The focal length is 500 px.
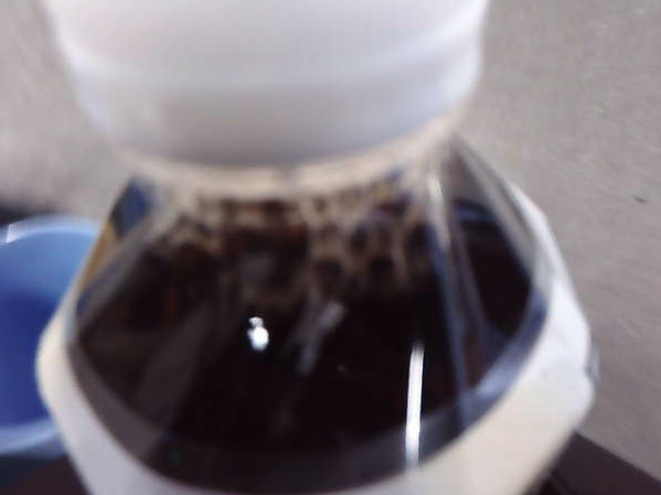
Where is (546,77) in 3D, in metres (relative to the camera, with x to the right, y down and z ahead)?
(0.170, -0.134, 0.391)

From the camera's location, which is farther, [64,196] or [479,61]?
[479,61]

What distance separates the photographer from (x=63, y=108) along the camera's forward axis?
0.368 metres

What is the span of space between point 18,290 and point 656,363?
322 millimetres

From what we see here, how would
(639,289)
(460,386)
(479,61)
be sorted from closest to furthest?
1. (460,386)
2. (639,289)
3. (479,61)

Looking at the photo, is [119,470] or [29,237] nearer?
[119,470]

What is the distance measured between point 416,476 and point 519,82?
1.193 ft

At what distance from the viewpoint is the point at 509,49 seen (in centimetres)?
40.7

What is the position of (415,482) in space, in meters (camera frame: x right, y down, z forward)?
(0.017, 0.046, 0.097)

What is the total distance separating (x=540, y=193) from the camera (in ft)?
1.098

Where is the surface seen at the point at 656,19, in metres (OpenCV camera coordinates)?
(0.283, -0.199, 0.428)

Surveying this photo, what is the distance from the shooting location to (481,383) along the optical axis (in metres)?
0.237

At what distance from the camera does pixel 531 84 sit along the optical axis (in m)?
0.387

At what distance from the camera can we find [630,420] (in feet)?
0.864

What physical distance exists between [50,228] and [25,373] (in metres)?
0.067

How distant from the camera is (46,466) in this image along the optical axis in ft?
0.245

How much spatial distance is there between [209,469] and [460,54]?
392 millimetres

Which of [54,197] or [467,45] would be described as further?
[467,45]

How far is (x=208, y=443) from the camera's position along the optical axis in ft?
0.328

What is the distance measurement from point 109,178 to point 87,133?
0.046 m

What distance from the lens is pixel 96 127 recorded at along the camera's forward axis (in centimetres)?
36.0

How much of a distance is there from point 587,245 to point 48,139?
0.370 meters

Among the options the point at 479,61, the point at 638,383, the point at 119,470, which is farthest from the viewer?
the point at 479,61
